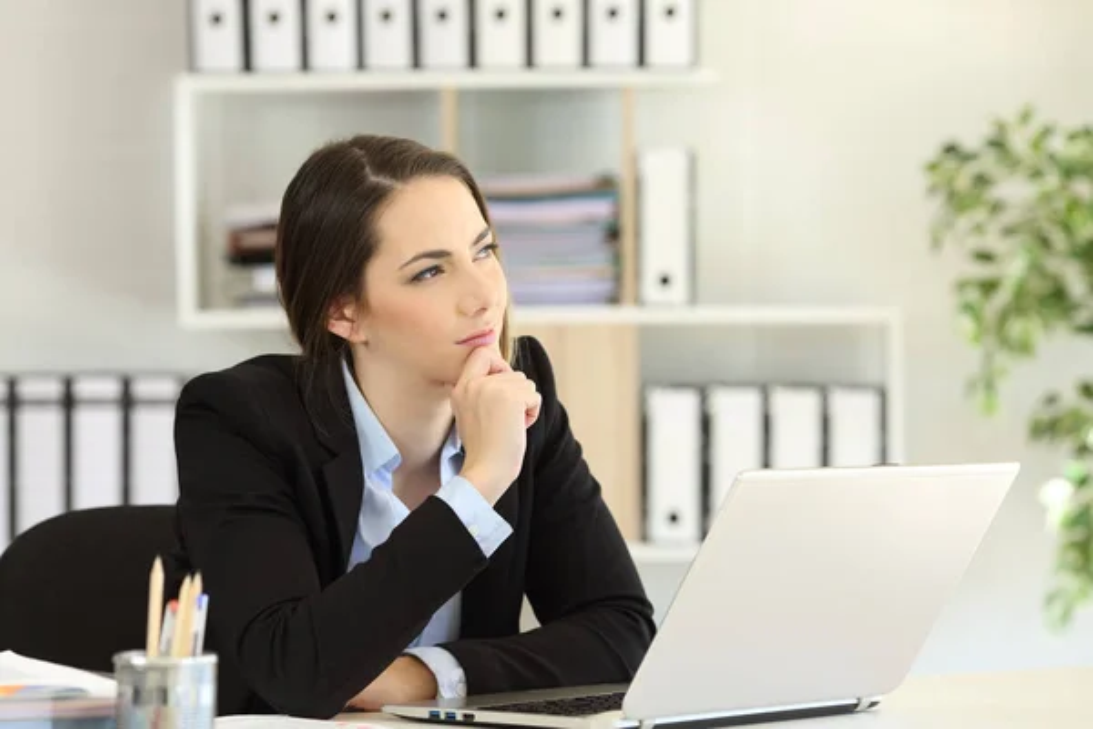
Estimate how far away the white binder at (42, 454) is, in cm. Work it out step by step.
Endpoints: (38, 377), (38, 522)
True size ~ 25.4 cm
Size in pixels = 522 - 377 = 145 px
Focal length ~ 3330 px
Distance from the camera = focal length * true size / size in pixels = 3330 * 25.4 / 145 = 583.3 cm
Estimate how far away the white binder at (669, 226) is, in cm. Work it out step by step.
Endpoints: (666, 146), (665, 305)
True size ~ 27.3 cm
Size in pixels = sqrt((666 - 665)**2 + (305 - 146)**2) = 159 px
Distance from the camera = focal length * true size / size in pixels = 3330 * 27.3 / 159 = 571.8 cm
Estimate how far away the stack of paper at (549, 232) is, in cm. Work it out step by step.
Endpoints: (480, 186), (618, 186)
True size ~ 23.8 cm
Size in pixels = 618 - 480 = 138 px
Distance from the camera = focal length * true size / size in pixels = 3330 * 23.8 / 138 = 574.3 cm
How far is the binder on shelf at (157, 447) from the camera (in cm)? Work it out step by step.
Endpoints: (156, 375), (153, 503)
True size ~ 22.5 cm
Size in pixels = sqrt((156 - 153)**2 + (503 - 375)**2) = 128 px
Distance from the camera = focal length * true size / size in pixels = 3330 * 22.5 / 128 = 585.4 cm
